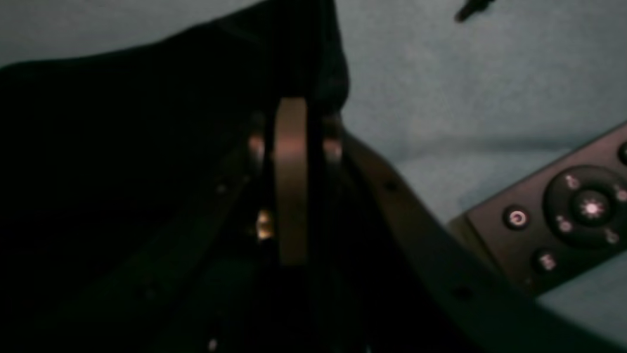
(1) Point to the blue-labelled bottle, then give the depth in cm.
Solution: not in this picture
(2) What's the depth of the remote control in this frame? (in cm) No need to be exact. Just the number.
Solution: 15
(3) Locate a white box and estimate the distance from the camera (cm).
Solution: no white box in view
